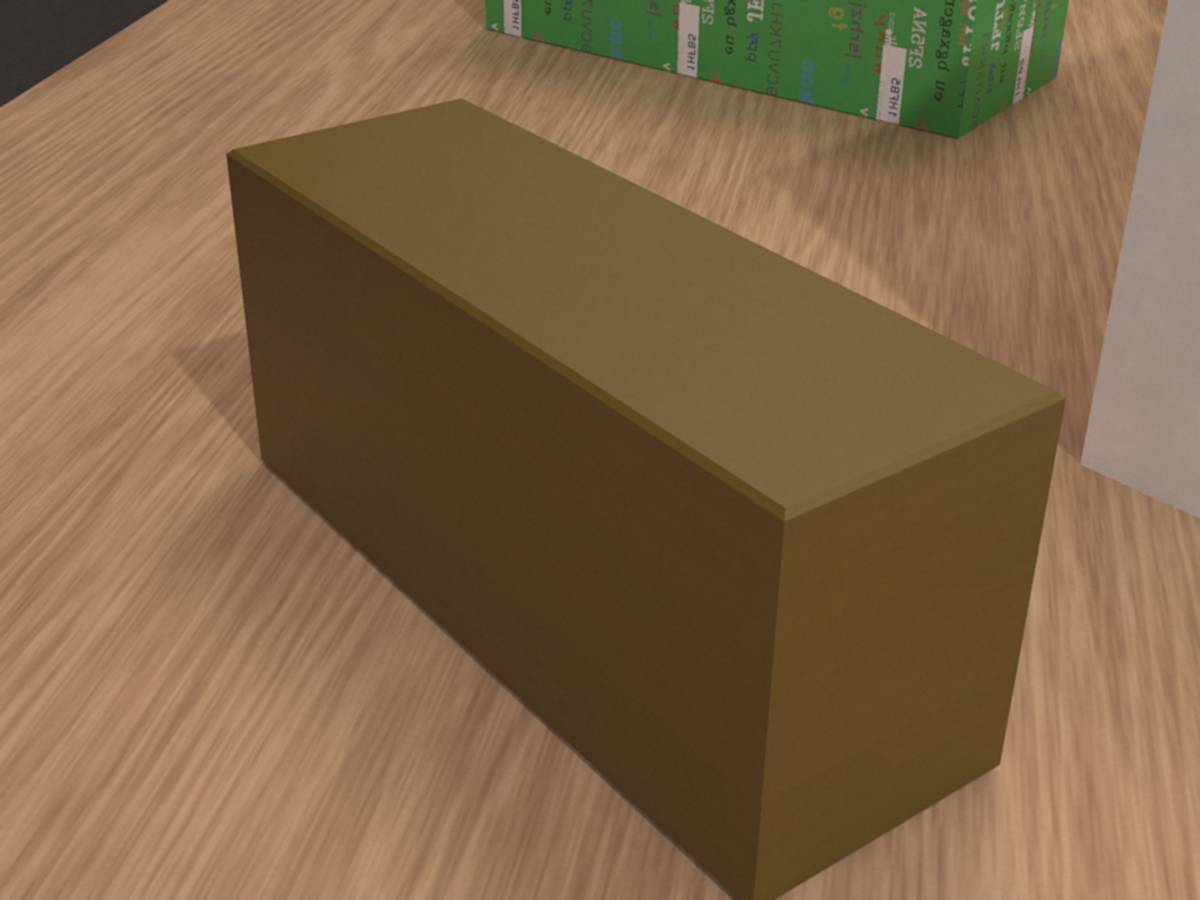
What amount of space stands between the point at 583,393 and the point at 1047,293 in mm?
197

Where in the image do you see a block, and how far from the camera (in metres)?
(651, 476), 0.192 metres

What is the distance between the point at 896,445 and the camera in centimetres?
18.6

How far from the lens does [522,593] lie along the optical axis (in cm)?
22.9

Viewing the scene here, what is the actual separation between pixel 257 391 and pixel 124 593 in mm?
45

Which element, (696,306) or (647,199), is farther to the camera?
(647,199)

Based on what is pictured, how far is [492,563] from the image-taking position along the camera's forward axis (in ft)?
0.766

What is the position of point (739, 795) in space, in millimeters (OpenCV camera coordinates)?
(17, 42, 198)

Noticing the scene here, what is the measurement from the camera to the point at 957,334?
347 millimetres

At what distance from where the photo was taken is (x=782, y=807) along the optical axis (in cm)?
19.8

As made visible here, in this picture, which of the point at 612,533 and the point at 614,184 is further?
the point at 614,184

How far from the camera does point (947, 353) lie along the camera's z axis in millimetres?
206

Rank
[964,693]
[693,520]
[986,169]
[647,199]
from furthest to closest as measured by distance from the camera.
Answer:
[986,169] → [647,199] → [964,693] → [693,520]

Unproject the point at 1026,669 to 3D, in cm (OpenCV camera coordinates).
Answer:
(6.6, 3.4, 24.8)

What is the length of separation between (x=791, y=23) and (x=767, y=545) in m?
0.320

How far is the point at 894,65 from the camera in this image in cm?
45.2

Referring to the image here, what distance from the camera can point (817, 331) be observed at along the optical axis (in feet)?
0.692

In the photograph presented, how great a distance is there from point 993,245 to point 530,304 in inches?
7.95
